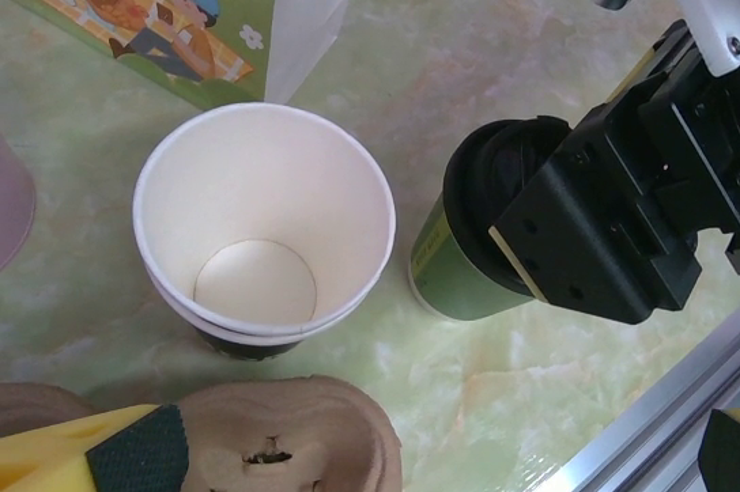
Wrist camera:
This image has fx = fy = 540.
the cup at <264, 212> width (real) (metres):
0.088
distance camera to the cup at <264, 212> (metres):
0.263
